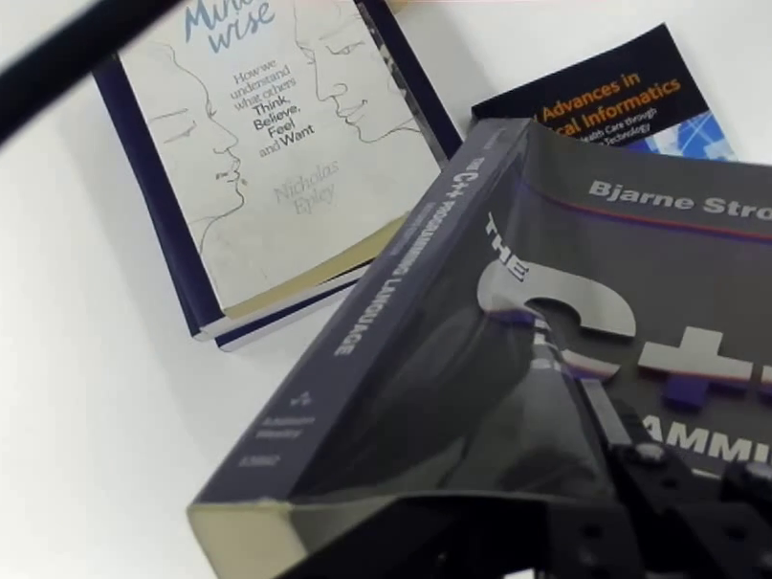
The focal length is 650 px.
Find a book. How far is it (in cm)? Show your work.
Pixel: (285, 127)
Edge pixels: (147, 203), (422, 72)
Size in the image = √((422 − 147)² + (203 − 72)²) = 305 px
Real size ≈ 19.7 cm
Distance from the camera = focal length × real size ÷ size in the image = 650 × 19.7 ÷ 305 = 42.0 cm
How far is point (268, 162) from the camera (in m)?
0.40
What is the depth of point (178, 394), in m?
0.46
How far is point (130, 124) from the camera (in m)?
0.42
